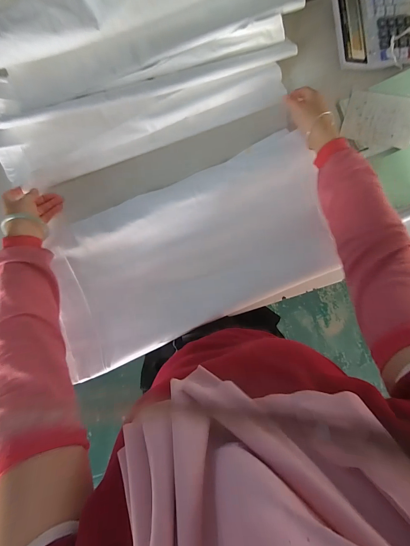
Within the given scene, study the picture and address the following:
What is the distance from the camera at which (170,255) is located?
48.8 centimetres

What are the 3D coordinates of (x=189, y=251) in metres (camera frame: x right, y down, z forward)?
(-0.034, -0.048, 0.502)

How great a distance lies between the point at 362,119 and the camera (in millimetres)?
488

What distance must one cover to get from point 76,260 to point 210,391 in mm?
338

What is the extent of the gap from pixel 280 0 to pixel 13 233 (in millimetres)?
630

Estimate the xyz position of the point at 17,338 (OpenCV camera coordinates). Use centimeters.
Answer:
(-23.1, 7.8, 30.4)

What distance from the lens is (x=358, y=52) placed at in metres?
0.463

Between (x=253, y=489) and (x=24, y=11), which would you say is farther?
(x=24, y=11)

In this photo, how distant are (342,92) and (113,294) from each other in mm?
590

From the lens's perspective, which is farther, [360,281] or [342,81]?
[342,81]

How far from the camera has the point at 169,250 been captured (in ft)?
1.596

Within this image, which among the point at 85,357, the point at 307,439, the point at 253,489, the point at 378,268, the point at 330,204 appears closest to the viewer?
the point at 253,489

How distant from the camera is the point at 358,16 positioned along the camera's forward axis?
46.0cm

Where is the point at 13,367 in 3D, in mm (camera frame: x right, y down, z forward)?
(-225, 108, 292)

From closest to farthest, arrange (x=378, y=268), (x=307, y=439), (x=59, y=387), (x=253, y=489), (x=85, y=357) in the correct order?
(x=253, y=489) < (x=307, y=439) < (x=59, y=387) < (x=378, y=268) < (x=85, y=357)

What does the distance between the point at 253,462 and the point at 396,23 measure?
2.449 feet

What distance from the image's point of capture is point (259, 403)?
0.229 metres

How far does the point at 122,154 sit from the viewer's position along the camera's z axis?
0.475m

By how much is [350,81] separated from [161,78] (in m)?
0.363

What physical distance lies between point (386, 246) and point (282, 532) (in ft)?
1.037

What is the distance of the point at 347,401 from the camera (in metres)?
0.209

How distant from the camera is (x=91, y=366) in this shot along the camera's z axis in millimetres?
435
